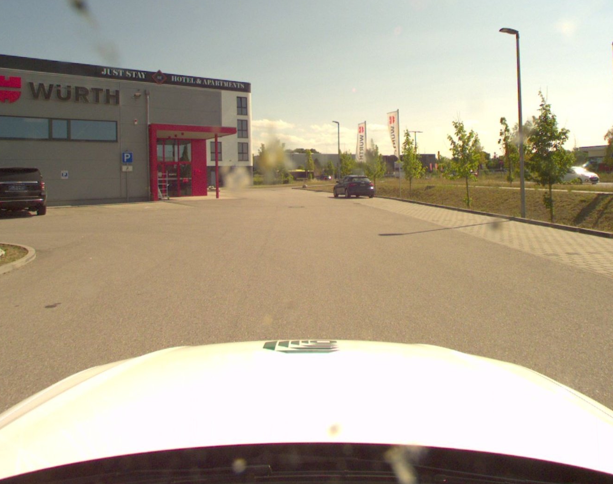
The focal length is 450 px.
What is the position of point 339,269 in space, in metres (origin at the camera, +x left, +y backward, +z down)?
(-0.50, -7.18, 0.40)

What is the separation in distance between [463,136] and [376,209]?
10.3m

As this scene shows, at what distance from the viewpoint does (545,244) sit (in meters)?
9.38

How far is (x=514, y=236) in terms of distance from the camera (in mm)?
10485

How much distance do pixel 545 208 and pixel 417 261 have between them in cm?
1906

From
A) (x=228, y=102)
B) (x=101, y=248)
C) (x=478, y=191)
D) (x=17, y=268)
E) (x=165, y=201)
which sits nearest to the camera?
(x=17, y=268)

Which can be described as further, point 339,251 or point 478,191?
point 478,191

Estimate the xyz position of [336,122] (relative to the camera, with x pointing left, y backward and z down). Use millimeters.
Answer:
(-2497, -37491, -10083)

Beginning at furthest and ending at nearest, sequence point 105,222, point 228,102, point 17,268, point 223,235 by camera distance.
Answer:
point 228,102, point 105,222, point 223,235, point 17,268

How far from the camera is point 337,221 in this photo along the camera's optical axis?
14205 millimetres

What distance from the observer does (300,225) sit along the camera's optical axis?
1327 cm

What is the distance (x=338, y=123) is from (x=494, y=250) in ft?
100

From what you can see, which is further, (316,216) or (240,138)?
(240,138)

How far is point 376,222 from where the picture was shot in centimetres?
1360

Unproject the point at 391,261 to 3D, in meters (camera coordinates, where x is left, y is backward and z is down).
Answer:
(-1.42, -7.81, 0.29)

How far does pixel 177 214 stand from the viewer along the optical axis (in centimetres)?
1770

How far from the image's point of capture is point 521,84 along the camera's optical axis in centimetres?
1396

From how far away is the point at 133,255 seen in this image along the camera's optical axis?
8709 mm

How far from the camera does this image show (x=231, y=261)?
7968 millimetres

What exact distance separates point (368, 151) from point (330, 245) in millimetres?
31531

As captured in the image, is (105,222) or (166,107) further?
(166,107)

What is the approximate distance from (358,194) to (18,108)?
19225 millimetres

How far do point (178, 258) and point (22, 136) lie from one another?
18.5m
